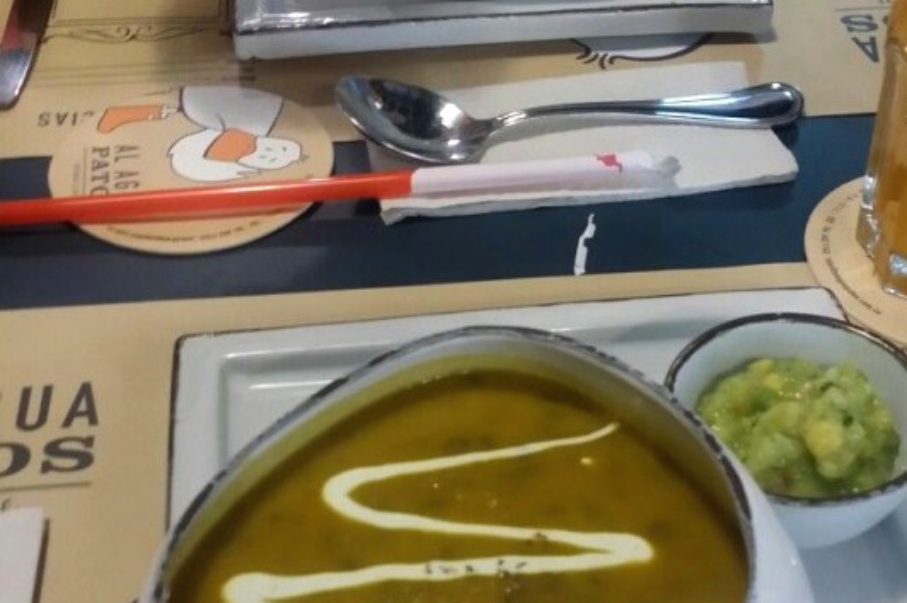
length of the white paper napkin at pixel column 675, row 142: 14.3 centimeters
larger physical object the round paper coaster at pixel column 190, row 160 or the metal spoon at pixel column 471, row 137: the metal spoon
depth to the metal spoon at pixel column 471, row 137: 66.1 centimeters
the mashed avocado long side: 5.7 centimeters
distance camera to the round paper coaster at pixel column 190, row 160: 65.5 centimeters
